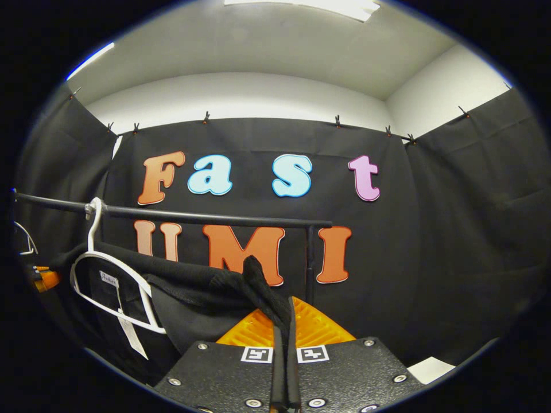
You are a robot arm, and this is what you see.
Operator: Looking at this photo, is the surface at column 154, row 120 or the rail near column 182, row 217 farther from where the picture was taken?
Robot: The surface at column 154, row 120 is the farther one.
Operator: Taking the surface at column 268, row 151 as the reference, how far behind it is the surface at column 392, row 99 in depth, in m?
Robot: The gap is 1.186 m.
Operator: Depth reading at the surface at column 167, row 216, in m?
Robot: Maybe 0.276 m.
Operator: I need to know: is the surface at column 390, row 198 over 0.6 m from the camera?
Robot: Yes
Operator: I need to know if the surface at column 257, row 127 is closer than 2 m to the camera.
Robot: Yes
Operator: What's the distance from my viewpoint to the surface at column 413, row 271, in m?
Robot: Estimated at 0.788 m.
